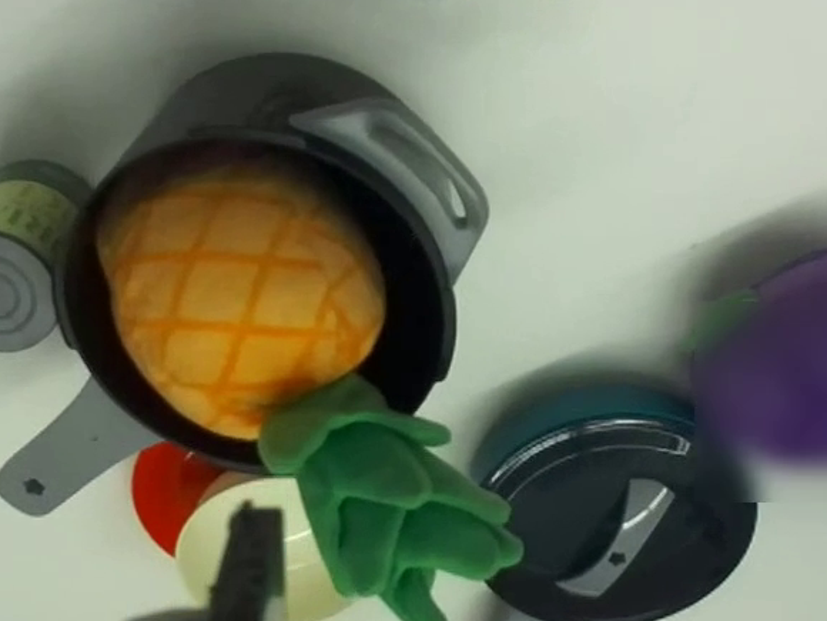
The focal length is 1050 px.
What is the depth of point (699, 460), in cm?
39.2
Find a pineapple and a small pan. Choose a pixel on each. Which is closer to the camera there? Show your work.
Pineapple: at (243, 299), depth ≈ 28.4 cm
Small pan: at (613, 523), depth ≈ 40.2 cm
Depths: 28.4 < 40.2
Closer to the camera: pineapple
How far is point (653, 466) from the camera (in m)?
0.393
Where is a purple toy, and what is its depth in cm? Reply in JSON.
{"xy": [824, 349], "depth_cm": 34.0}
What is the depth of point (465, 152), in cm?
36.3
